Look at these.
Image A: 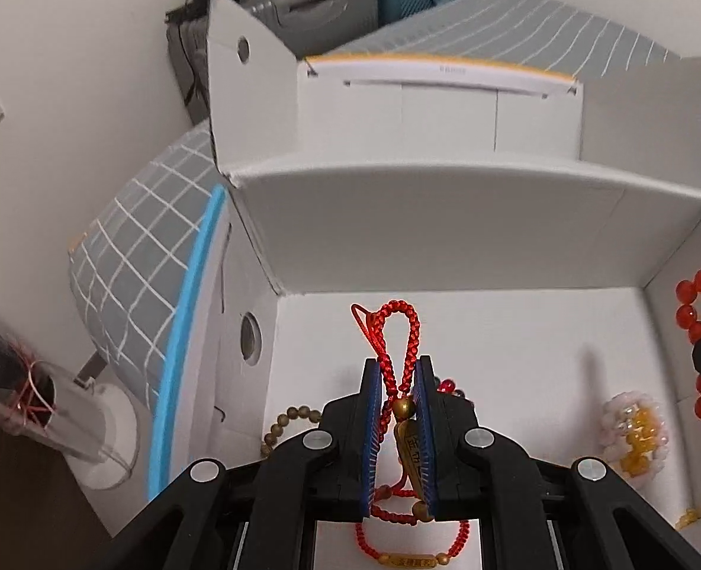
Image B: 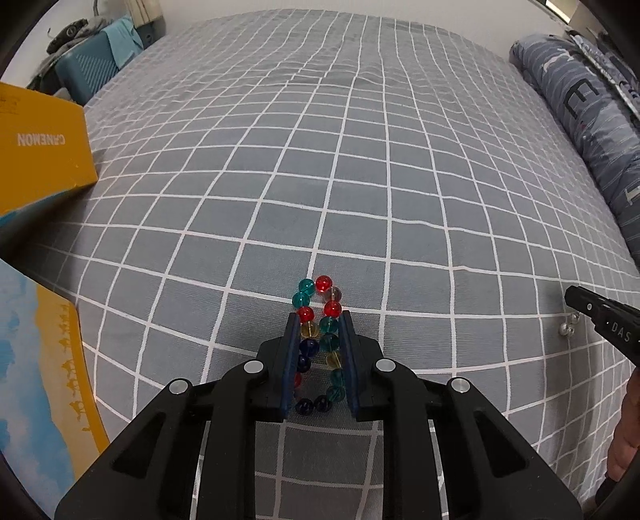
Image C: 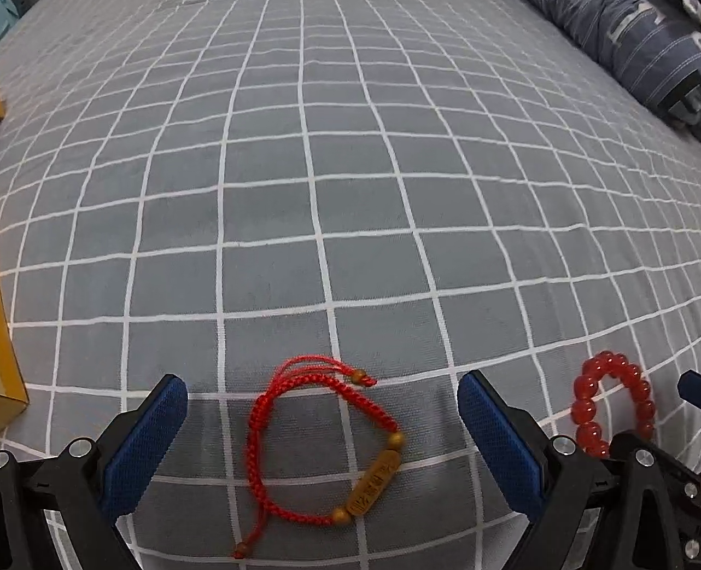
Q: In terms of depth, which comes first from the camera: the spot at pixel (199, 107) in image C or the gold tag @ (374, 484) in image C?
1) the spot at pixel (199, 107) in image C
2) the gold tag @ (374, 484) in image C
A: 2
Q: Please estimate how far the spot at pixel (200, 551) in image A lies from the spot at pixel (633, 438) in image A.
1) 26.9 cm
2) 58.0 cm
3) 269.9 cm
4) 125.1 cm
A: 1
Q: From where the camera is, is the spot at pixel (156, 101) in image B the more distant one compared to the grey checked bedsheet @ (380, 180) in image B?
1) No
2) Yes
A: 2
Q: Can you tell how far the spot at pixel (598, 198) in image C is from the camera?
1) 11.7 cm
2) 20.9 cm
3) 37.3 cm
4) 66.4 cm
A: 2
